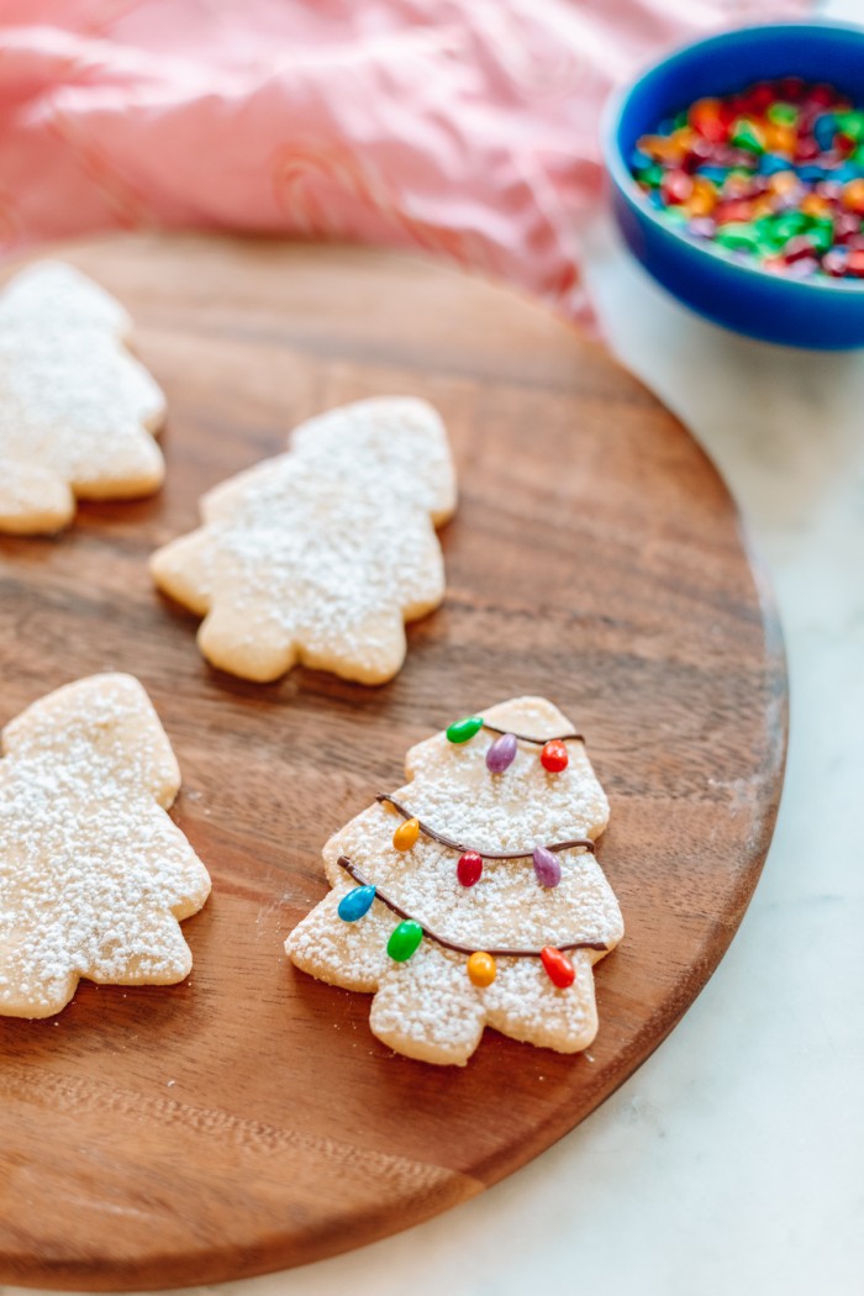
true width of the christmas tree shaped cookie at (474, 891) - 0.065 meters
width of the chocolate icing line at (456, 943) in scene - 0.002 meters
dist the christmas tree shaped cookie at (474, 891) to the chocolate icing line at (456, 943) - 0.014 meters
